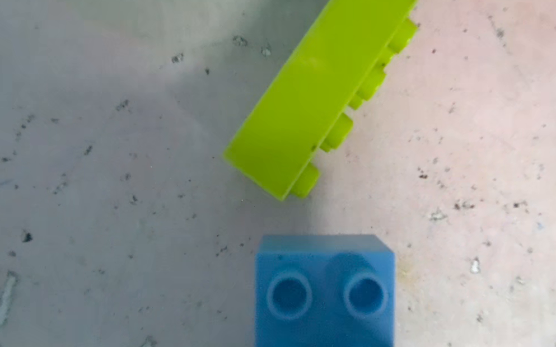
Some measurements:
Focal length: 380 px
### Of the point at x=401, y=107 and the point at x=313, y=47, is the latter farther from the camera? Return a boolean.
False

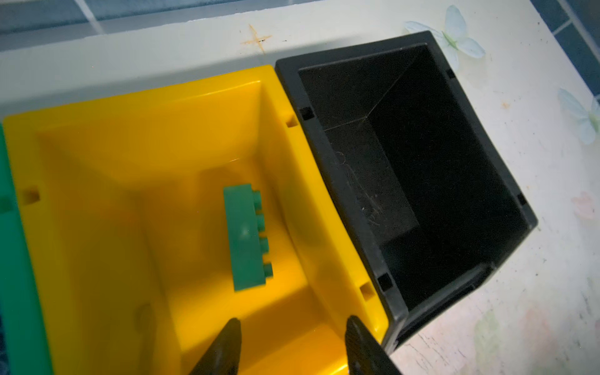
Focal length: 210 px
### Of the point at x=505, y=18 and the point at x=192, y=283, is the latter farther from the camera? Return a boolean.
False

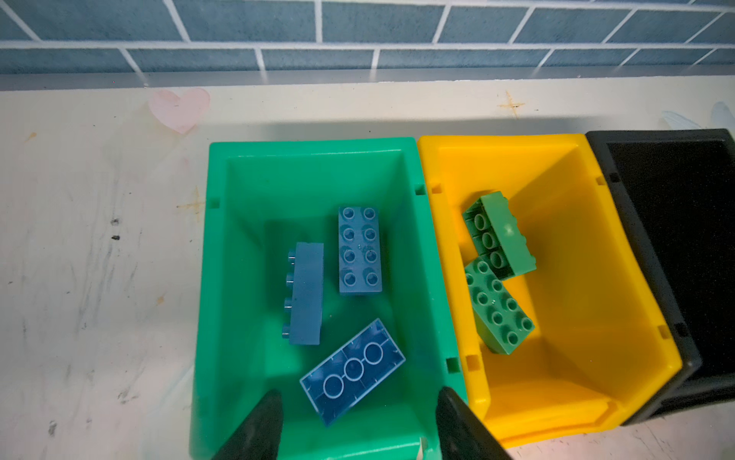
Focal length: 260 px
### Of the point at x=515, y=19 and the point at x=90, y=357, is the latter farther from the camera? Return a boolean.
False

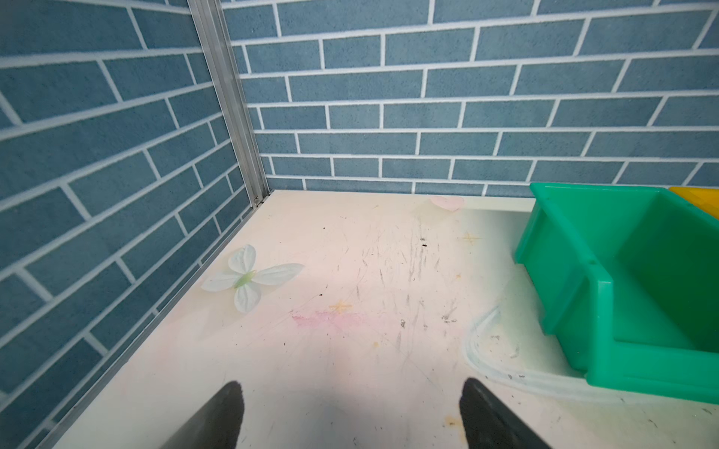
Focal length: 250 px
### Of the point at x=340, y=234 and the point at x=56, y=256, is the latter farther from the camera? Return a boolean.
False

